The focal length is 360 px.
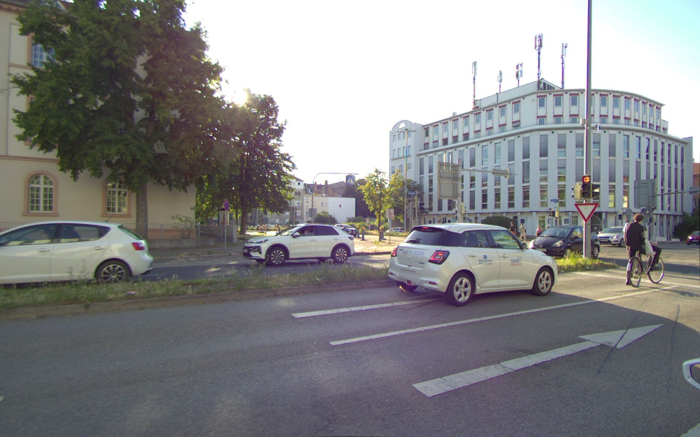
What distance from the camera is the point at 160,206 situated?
2309 cm

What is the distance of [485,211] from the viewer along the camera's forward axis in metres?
61.7

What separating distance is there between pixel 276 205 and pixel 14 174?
23.0 m

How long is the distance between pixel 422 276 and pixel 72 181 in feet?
74.9

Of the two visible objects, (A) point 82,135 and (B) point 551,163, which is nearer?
(A) point 82,135

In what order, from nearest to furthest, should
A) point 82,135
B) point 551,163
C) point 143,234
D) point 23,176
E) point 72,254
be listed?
1. point 72,254
2. point 143,234
3. point 82,135
4. point 23,176
5. point 551,163

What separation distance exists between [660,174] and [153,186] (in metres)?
71.3

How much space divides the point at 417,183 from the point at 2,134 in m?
58.1

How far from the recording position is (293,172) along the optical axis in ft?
144

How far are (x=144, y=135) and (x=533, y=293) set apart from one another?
785 inches

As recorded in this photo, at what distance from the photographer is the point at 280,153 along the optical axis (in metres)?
41.5

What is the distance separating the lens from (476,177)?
202 feet

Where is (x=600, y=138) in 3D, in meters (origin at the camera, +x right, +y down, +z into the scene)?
(36.26, -11.62, 52.54)

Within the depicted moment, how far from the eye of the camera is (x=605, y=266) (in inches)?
495

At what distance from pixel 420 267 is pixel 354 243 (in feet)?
26.8

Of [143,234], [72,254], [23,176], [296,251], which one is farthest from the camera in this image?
[23,176]

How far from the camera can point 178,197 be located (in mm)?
23560

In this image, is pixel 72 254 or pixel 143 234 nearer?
pixel 72 254

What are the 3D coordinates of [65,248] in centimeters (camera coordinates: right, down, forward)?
(-581, 53, 726)

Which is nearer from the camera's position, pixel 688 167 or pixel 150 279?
pixel 150 279

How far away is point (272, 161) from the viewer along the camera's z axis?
129 ft

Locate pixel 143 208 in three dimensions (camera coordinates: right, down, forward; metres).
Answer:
(-11.76, -0.66, 20.13)

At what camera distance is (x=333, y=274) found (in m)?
8.25
